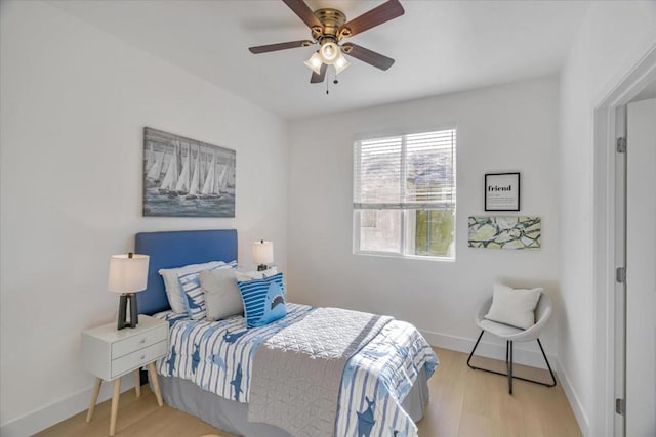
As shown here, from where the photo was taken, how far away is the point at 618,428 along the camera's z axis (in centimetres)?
179

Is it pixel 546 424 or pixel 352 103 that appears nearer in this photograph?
pixel 546 424

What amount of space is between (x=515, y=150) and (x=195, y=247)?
3203mm

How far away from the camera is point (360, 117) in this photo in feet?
12.4

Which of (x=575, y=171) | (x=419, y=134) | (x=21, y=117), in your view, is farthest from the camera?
(x=419, y=134)

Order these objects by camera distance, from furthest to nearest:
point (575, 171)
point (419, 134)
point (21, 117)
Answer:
1. point (419, 134)
2. point (575, 171)
3. point (21, 117)

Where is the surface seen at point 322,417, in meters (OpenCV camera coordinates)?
(-0.03, 1.07, 1.65)

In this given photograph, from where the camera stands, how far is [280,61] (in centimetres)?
264

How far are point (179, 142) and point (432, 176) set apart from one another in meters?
2.59

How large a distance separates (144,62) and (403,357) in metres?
3.01

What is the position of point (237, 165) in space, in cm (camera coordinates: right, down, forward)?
(-102, -60, 347)

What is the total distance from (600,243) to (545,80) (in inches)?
72.4

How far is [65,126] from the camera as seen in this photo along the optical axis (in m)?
2.10

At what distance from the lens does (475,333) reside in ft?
10.4

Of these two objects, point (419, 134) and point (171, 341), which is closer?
point (171, 341)

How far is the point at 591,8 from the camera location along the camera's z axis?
1.90 metres

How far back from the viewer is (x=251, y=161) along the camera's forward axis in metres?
3.68

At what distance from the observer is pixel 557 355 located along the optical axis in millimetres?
2807

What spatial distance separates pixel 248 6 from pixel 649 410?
3.31 m

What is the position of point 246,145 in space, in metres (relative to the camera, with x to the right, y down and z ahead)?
(-0.95, -0.85, 3.60)

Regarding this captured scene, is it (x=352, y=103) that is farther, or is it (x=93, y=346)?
(x=352, y=103)

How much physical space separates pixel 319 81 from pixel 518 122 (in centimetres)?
203

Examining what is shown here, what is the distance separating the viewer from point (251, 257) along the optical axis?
3.72 metres
